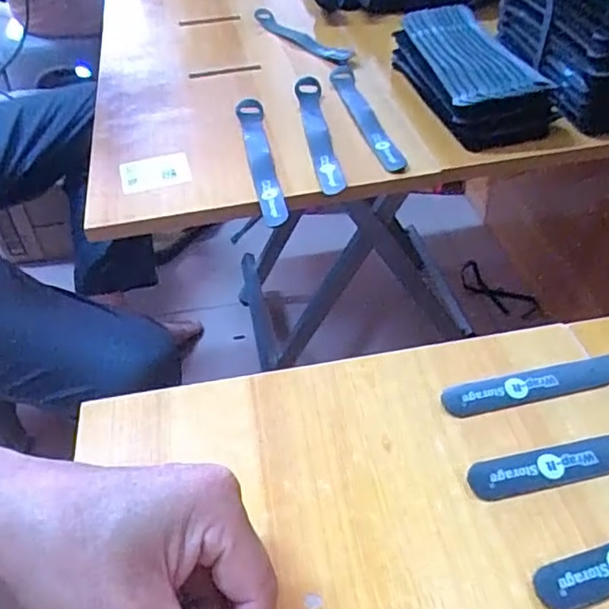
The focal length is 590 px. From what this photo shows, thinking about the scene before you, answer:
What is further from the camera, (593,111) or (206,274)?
(206,274)

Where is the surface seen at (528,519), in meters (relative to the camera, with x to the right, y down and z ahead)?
(0.108, 0.104, 0.287)

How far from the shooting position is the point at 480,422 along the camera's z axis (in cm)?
32.5

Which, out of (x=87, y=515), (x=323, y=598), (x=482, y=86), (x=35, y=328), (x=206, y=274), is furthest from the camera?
(x=206, y=274)

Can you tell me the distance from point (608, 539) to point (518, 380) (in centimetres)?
9.4

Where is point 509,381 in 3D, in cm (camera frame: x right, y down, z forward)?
(11.7, 4.4, 33.9)

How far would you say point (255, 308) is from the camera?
116.6 centimetres

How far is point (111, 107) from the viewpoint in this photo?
0.625m

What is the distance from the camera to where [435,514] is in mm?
291

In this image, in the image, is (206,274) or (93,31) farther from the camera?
(93,31)

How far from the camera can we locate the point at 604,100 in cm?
52.9

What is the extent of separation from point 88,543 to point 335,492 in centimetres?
12.8

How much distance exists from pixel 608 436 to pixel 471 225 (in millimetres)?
1019

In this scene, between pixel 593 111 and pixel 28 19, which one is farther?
pixel 28 19

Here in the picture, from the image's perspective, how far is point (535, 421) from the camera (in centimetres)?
32.2

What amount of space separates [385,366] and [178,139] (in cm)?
34.3

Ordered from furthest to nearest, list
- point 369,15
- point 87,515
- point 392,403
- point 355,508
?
1. point 369,15
2. point 392,403
3. point 355,508
4. point 87,515

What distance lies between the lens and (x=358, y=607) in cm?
26.0

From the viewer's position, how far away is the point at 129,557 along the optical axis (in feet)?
0.703

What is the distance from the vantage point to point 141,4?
95.6 centimetres

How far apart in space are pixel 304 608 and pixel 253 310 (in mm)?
920

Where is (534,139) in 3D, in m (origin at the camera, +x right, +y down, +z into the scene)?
(0.209, -0.150, 0.541)

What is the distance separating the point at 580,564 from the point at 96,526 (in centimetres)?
20.7
